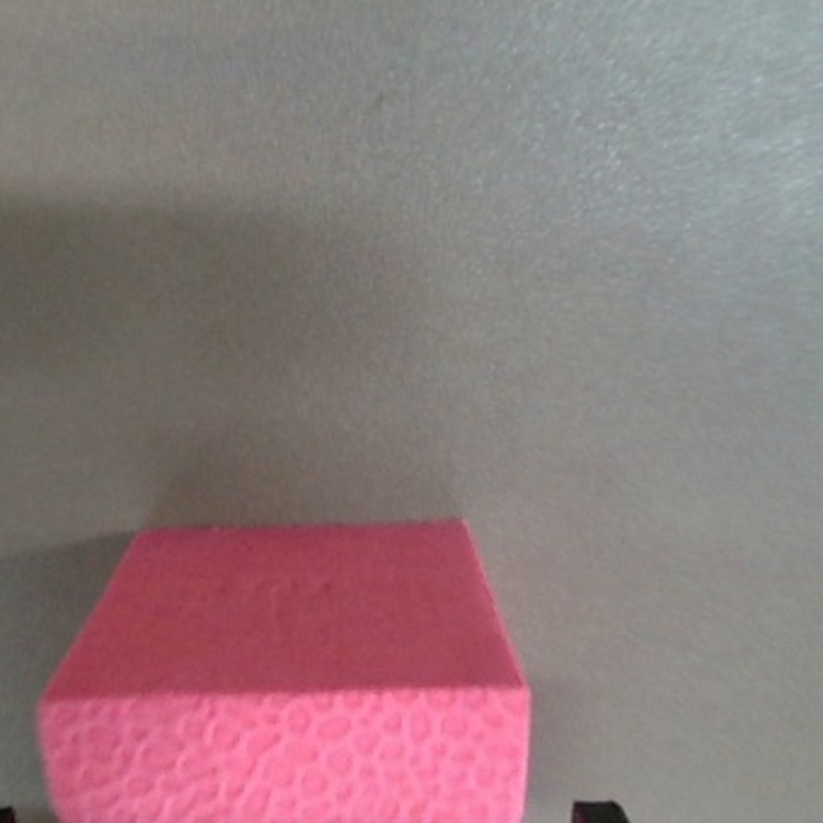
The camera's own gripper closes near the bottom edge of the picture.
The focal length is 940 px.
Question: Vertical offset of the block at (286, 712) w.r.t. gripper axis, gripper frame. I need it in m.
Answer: Up by 0.04 metres

